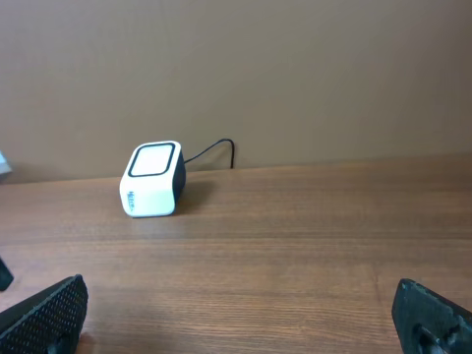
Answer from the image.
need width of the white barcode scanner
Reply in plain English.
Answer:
Just about 10.3 centimeters.
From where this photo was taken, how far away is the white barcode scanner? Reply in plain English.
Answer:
50.4 centimeters.
